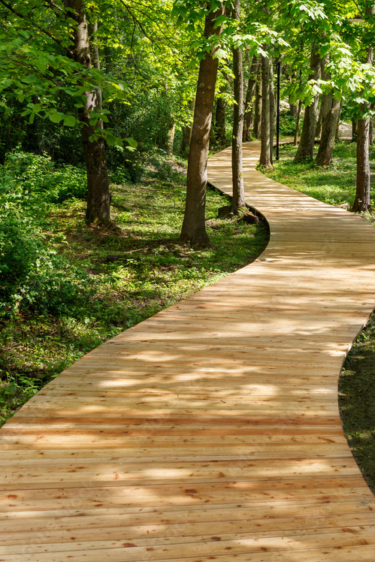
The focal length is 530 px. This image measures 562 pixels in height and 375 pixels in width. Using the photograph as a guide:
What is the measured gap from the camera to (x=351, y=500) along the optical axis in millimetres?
3252

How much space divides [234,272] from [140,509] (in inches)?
224

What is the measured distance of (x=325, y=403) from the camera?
14.5ft

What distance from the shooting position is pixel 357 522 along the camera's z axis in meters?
3.04

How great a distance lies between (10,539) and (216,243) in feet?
28.7

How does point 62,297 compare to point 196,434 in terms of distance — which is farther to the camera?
point 62,297

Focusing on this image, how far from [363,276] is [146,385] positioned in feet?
15.6

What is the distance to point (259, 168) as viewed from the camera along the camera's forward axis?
2096 cm

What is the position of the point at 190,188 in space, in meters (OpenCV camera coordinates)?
(0.06, -1.77, 10.29)

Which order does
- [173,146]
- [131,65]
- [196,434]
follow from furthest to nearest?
[173,146], [131,65], [196,434]

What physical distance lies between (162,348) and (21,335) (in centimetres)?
187

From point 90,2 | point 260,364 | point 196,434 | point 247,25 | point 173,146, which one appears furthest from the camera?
point 173,146

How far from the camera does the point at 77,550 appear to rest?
110 inches

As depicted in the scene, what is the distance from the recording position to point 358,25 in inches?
384

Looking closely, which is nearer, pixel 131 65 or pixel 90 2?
pixel 90 2

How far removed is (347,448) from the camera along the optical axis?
150 inches

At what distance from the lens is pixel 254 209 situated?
521 inches

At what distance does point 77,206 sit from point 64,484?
10.2 metres

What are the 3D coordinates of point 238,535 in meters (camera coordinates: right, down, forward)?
(0.29, 1.43, 2.91)

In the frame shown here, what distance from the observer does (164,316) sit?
652 cm

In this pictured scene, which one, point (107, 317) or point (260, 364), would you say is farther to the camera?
point (107, 317)

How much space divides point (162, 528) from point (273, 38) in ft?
25.6

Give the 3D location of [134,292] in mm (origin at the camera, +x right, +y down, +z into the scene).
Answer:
(-815, 185, 8312)
